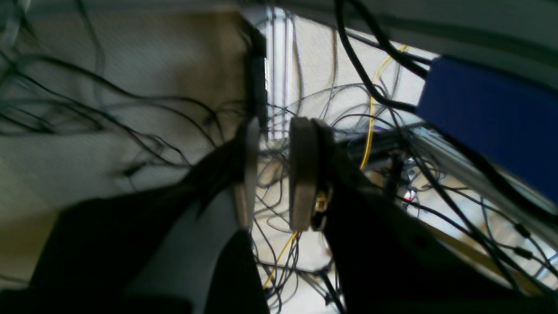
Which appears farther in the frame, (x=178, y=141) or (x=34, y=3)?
(x=178, y=141)

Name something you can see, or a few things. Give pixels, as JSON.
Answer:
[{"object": "blue block", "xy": [503, 123]}]

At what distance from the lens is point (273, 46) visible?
25.23 inches

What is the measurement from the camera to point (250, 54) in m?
0.661

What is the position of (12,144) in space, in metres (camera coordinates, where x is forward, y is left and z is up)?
(0.623, 0.652, 0.030)

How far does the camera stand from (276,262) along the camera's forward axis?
1.127 meters

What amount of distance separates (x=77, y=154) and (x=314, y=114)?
26.22 inches

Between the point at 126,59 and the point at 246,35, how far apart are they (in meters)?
0.283

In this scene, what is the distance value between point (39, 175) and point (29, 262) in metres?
0.359

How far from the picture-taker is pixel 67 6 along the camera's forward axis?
51.4 cm

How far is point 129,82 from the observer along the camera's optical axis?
62.3cm

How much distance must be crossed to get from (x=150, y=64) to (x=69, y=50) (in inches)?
6.41

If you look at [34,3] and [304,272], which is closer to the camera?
[34,3]

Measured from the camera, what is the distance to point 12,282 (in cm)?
84.4

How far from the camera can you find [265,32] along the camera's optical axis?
0.622 m

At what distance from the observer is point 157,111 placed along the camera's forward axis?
67.5 centimetres

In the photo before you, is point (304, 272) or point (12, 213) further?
point (304, 272)

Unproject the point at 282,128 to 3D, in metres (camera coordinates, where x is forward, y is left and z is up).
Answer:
(0.770, -0.010, 0.084)
